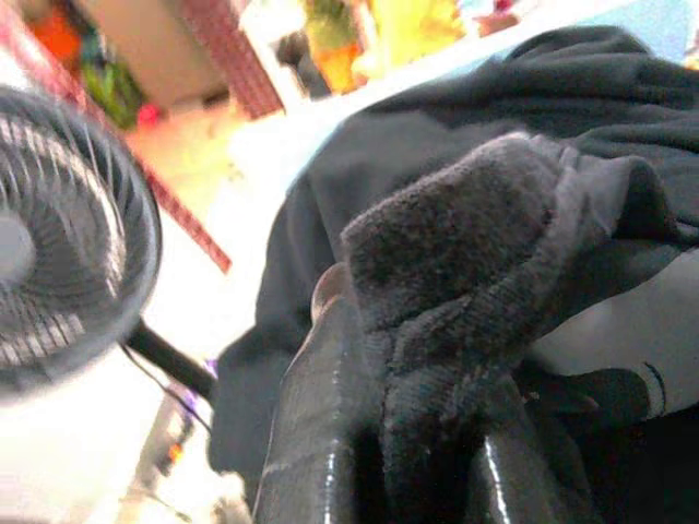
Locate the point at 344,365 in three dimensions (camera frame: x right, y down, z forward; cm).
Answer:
(-0.1, 1.5, 6.3)

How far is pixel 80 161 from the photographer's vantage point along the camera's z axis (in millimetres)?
374

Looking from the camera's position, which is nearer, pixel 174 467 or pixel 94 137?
pixel 94 137

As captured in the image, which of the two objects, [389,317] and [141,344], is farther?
[141,344]

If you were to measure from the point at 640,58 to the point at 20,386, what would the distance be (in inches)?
20.17

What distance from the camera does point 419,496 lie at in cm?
5.7

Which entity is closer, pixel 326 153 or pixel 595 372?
pixel 595 372

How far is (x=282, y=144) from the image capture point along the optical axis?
0.401 m

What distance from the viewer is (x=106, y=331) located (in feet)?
1.337

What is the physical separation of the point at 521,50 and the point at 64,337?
447 millimetres

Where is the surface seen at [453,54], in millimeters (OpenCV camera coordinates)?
(79, -164, 352)

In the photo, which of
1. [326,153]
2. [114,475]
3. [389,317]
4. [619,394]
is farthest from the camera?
[114,475]

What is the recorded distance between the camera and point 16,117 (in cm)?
34.6

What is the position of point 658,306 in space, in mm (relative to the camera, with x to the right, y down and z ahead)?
(100, 15, 146)

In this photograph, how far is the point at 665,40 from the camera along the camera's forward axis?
1.118 feet

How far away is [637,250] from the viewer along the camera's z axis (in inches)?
5.96

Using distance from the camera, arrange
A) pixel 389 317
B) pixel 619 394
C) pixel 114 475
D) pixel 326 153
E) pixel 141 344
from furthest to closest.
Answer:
pixel 114 475
pixel 141 344
pixel 326 153
pixel 619 394
pixel 389 317

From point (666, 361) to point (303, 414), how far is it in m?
0.136

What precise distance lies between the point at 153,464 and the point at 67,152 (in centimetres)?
85.9

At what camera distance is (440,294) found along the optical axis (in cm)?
5.6

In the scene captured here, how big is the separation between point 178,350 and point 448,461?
589 mm

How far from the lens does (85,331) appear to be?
40.1 cm

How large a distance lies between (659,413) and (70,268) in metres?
0.433
